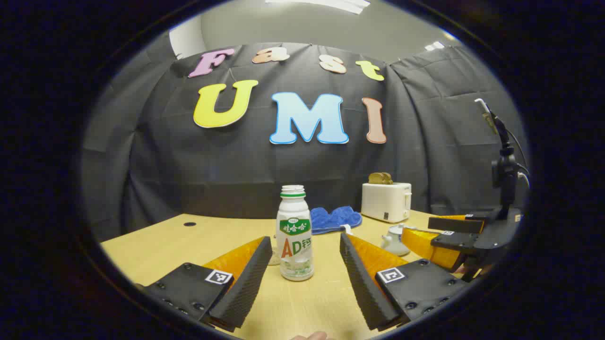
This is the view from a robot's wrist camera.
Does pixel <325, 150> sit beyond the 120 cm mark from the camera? no
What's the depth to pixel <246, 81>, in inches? 22.0 in
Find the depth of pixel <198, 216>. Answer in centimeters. 52.8 cm
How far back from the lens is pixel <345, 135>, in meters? 0.611 m
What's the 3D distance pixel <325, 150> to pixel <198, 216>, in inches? 25.5 in
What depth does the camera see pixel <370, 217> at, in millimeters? 553 mm
